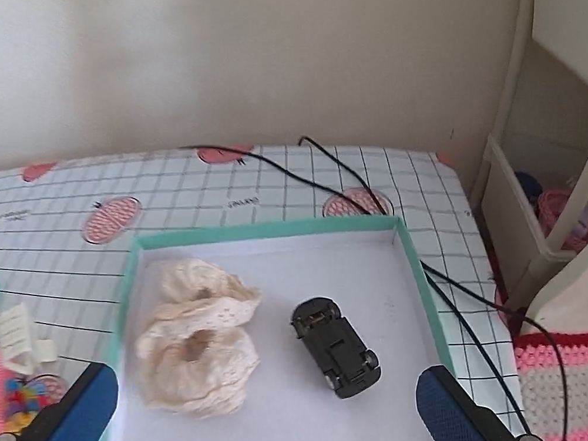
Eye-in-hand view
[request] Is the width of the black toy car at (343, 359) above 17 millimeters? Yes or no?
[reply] Yes.
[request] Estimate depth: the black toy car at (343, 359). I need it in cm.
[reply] 21.9 centimeters.
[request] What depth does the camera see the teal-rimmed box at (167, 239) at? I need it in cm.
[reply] 30.3 centimeters.
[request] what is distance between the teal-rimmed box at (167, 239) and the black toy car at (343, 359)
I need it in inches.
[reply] 6.9 inches.
